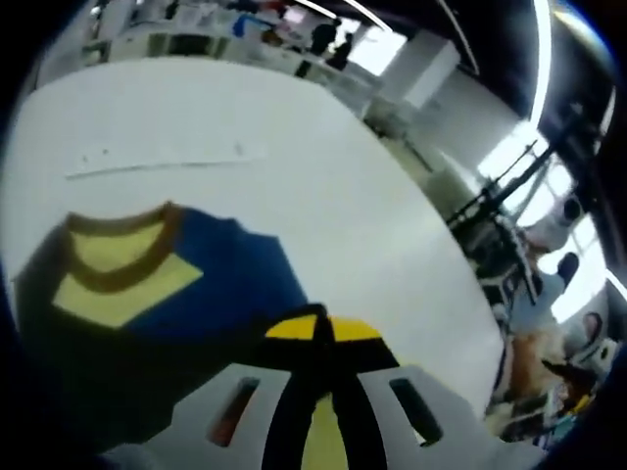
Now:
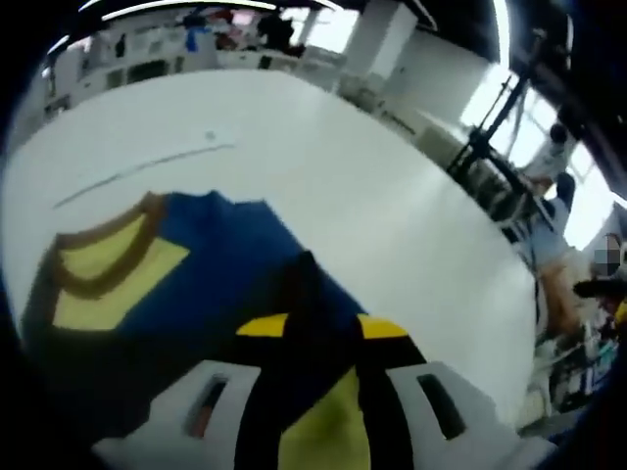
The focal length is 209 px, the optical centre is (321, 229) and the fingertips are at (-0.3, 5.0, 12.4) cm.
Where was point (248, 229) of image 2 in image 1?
[258, 264]
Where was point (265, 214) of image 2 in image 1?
[276, 252]
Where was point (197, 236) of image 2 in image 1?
[210, 260]
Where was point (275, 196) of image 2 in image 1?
[286, 229]
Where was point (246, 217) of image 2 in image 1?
[258, 252]
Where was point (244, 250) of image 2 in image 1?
[251, 283]
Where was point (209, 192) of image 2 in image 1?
[228, 218]
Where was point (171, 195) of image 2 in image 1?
[192, 211]
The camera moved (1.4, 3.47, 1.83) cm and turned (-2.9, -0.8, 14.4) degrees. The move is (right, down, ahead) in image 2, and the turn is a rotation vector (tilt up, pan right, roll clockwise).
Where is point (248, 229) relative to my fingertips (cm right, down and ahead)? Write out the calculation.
Match in image 1: (258, 264)
Lens distortion: small
Corrected for the turn = (258, 264) rotated by (2.9, 0.8, -14.4) degrees = (271, 267)
Disparity in y = 267 - 229 = 38 px
Pixels from centre = 267 - 229 = 38 px
Depth = (focal length * move down - pixels from centre * move ahead) / disparity = (209 * 3.47 - 38 * 1.83) / 38 = (725.23 - 69.54) / 38 = 655.69 / 38 = 17.3 cm
Right of the camera ≈ -6.3 cm
Down from the camera ≈ 0.0 cm
From the fingertips = (right, down, depth) - fingertips = (-6.3, 0.0, 17.3) - (-0.3, 5.0, 12.4) = (-6.0, -5.0, 4.9) cm
Between the fingers? no
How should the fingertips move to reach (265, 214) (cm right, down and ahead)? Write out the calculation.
Match in image 1: (276, 252)
Lens distortion: small
Corrected for the turn = (276, 252) rotated by (2.9, 0.8, -14.4) degrees = (285, 251)
Disparity in y = 251 - 214 = 37 px
Pixels from centre = 251 - 229 = 22 px
Depth = (focal length * move down - pixels from centre * move ahead) / disparity = (209 * 3.47 - 22 * 1.83) / 37 = (725.23 - 40.26) / 37 = 684.97 / 37 = 18.5 cm
Right of the camera = (x - centre x) * depth / focal length = (265 - 321) * 18.5 / 209 = -5.0 cm
Down from the camera = (y - centre y) * depth / focal length = (214 - 229) * 18.5 / 209 = -1.3 cm
From the fingertips = (right, down, depth) - fingertips = (-5.0, -1.3, 18.5) - (-0.3, 5.0, 12.4) = (-4.7, -6.3, 6.1) cm
Between the fingers? no
